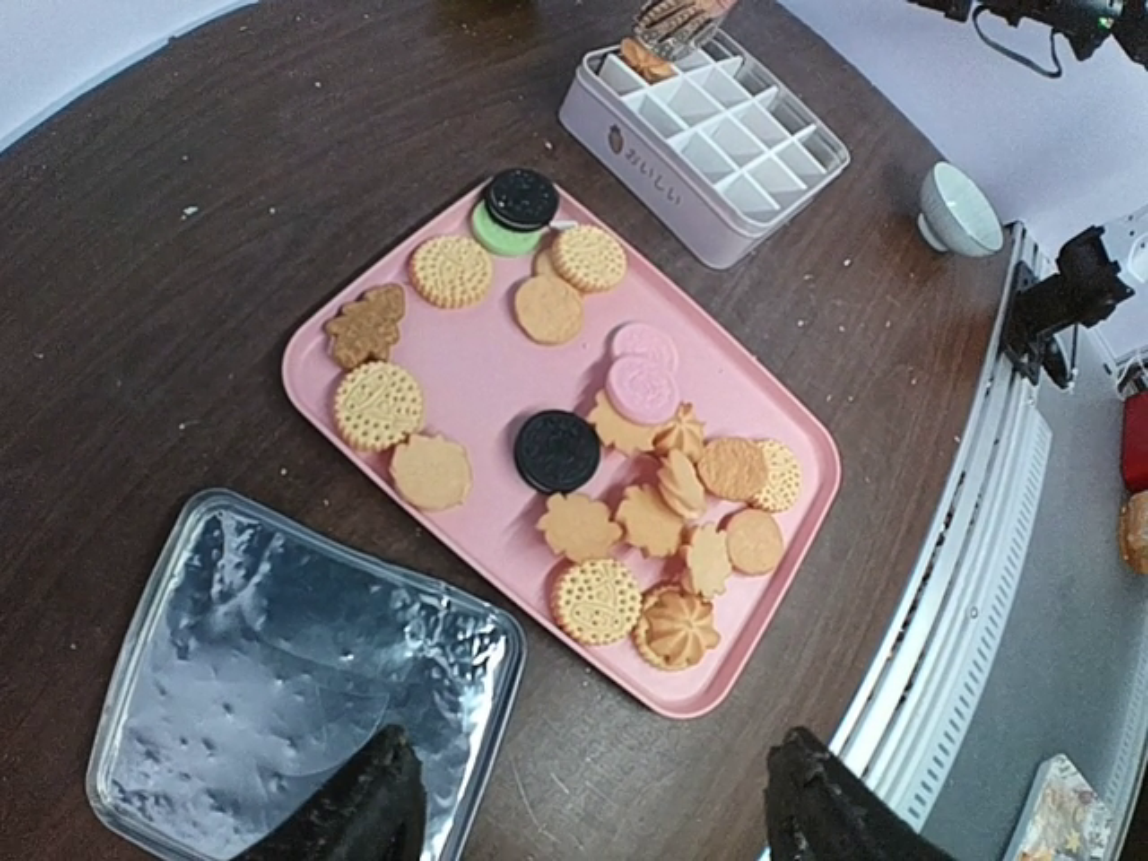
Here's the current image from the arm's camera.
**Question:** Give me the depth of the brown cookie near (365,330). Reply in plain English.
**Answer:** 0.303 m.

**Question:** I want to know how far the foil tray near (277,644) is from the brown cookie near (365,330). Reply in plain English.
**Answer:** They're about 0.167 m apart.

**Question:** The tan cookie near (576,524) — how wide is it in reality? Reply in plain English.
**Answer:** The tan cookie near (576,524): about 0.039 m.

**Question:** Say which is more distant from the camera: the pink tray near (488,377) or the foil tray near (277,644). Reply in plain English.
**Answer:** The pink tray is farther.

